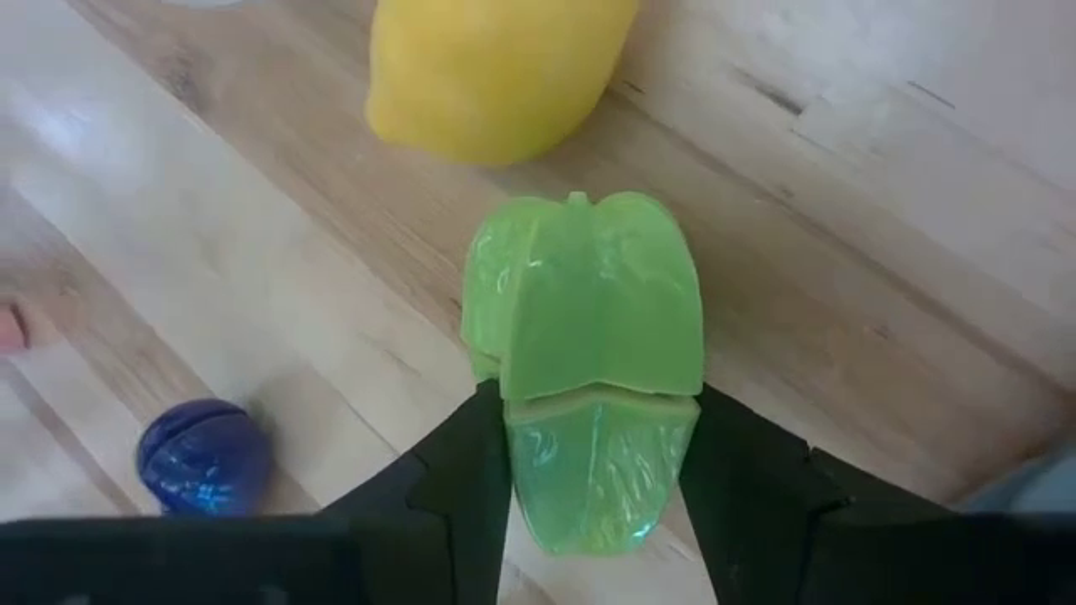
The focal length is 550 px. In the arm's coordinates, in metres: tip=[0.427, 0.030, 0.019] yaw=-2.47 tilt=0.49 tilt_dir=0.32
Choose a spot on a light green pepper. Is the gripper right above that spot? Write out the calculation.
Light green pepper: at (585, 336)
Spot straight below the gripper: (594, 397)
Error right in the image: about 0.006 m
Error up in the image: about 0.017 m
Image right, in the arm's axes = (cos(yaw), sin(yaw)) = (cos(-2.47), sin(-2.47)) = (-0.783, -0.622)
Image up, in the arm's axes = (-sin(yaw), cos(yaw)) = (0.622, -0.783)
Move = error right * image right + error up * image up = 0.006 * (-0.783, -0.622) + 0.017 * (0.622, -0.783) = (0.006, -0.017) m
Goal = tip + move = (0.427, 0.030) + (0.006, -0.017) = (0.433, 0.013) m
Distance to move = sqrt(0.006^2 + (-0.017)^2) = 0.018 m
Lined up (within 0.02 m)? 0.018 < 0.02, so yes
